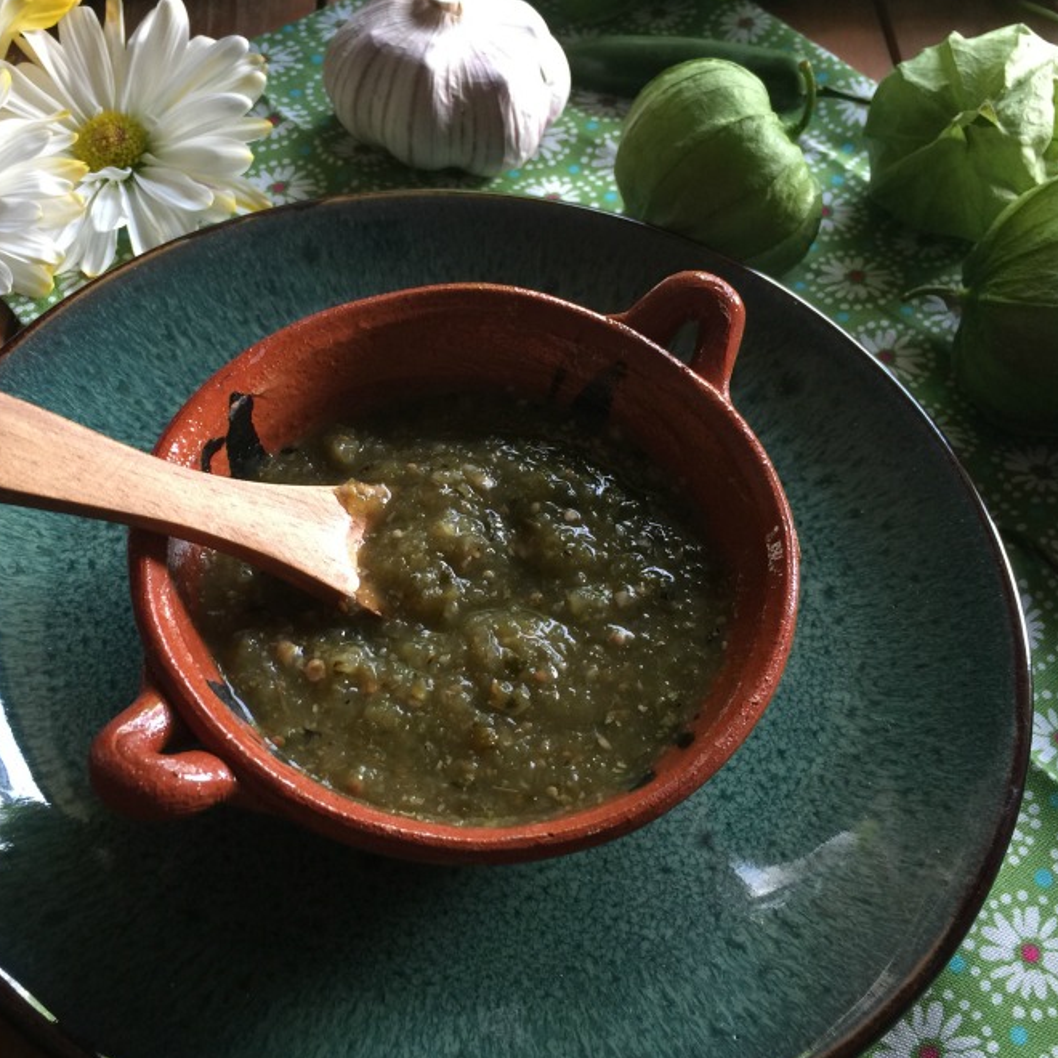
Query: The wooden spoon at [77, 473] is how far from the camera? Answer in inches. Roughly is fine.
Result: 11 inches
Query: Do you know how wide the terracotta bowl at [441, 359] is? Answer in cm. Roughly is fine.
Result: 14 centimeters
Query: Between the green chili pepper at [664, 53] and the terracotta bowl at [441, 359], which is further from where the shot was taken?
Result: the green chili pepper
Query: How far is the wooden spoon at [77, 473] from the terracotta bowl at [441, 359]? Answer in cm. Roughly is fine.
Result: 8 centimeters
